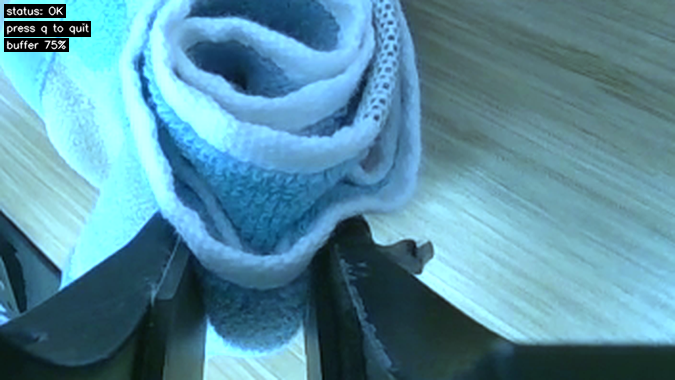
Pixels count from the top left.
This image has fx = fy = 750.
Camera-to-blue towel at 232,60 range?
123mm.
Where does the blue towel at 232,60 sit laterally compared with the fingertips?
Left by 4mm.
